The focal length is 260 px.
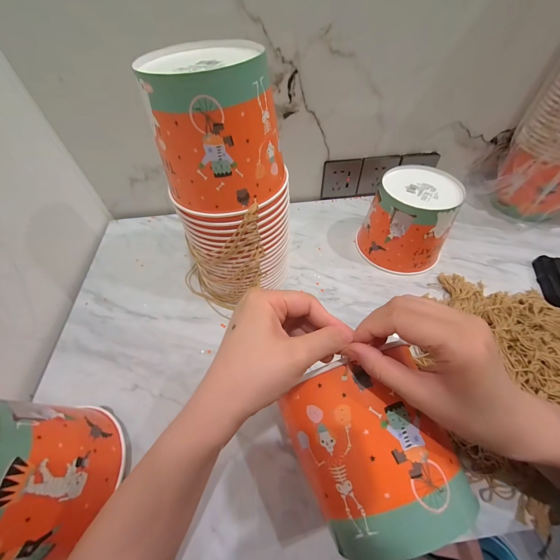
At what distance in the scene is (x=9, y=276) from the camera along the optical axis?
370mm

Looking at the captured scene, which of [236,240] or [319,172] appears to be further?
[319,172]

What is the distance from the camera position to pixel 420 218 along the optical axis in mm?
408

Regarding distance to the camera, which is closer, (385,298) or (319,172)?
(385,298)

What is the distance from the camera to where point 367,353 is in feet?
0.660

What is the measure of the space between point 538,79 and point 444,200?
329 mm

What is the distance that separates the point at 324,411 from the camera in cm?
22.5

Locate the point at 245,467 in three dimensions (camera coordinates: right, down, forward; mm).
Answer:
(-42, 228, 316)

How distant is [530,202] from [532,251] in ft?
0.337

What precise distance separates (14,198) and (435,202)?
0.648m

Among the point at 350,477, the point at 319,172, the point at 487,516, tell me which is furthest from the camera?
the point at 319,172

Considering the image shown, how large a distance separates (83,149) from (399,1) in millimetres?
606

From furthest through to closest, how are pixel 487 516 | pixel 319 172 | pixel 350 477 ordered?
pixel 319 172 > pixel 487 516 > pixel 350 477

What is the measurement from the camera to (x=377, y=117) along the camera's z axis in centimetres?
51.0

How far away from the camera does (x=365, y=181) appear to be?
60.5 centimetres

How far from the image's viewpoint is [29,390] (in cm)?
37.8

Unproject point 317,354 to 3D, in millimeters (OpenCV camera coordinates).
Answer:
(26, 51, 180)

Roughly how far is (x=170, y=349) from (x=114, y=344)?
0.304ft

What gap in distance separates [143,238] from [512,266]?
2.461 feet

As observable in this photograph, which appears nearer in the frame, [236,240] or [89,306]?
[236,240]

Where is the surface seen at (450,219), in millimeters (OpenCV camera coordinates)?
(273, -96, 416)

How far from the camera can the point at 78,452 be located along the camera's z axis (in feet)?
0.865

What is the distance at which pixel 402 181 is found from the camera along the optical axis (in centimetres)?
45.3
